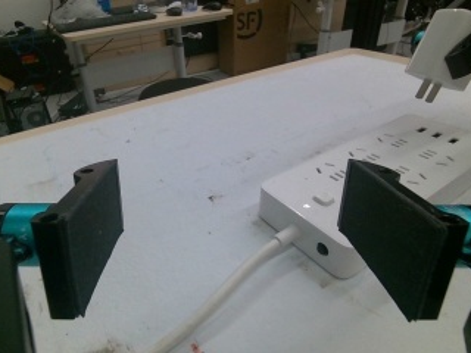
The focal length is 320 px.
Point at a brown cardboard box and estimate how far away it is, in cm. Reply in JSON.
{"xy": [253, 31], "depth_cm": 258.7}
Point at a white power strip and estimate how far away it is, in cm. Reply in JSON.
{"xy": [440, 156], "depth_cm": 26.8}
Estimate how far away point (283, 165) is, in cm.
32.5
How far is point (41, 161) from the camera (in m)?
0.366
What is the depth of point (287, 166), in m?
0.323
